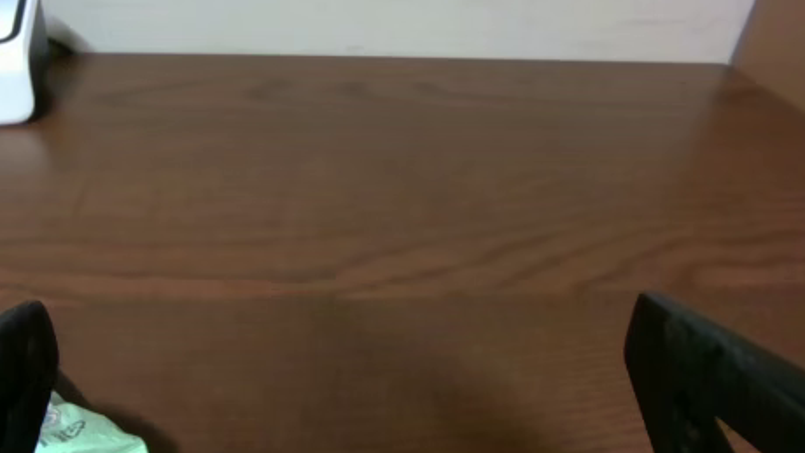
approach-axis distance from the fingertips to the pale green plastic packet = 7.0 centimetres
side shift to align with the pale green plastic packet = left 9.4 centimetres
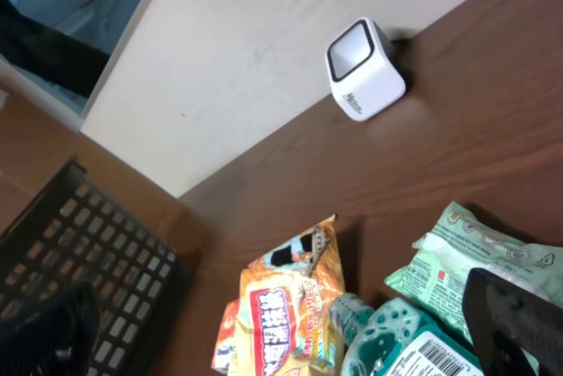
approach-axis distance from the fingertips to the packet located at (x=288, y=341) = 14.9 centimetres
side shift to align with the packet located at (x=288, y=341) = right 1.2 centimetres
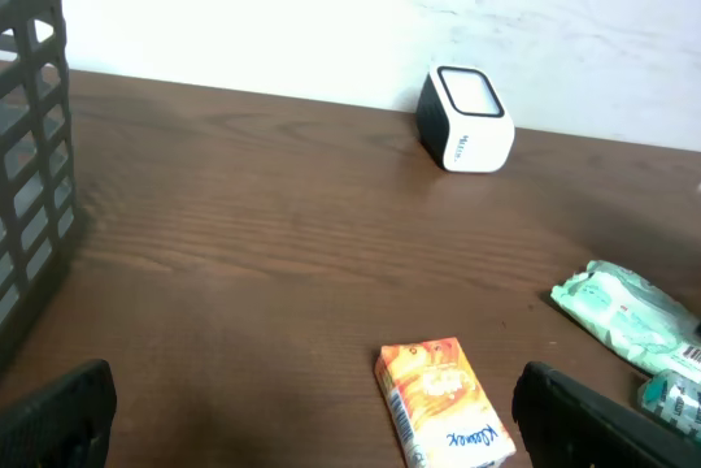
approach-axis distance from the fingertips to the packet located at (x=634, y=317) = 19.2 centimetres
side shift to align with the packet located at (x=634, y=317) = right 25.0 centimetres
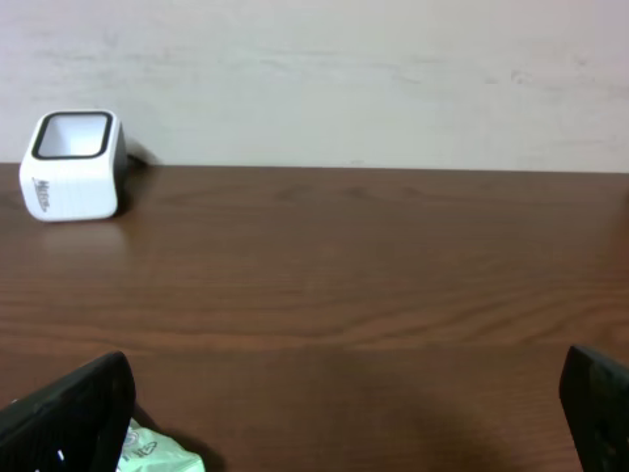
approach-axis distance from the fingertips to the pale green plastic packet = 8.6 centimetres
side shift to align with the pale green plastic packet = left 10.6 centimetres
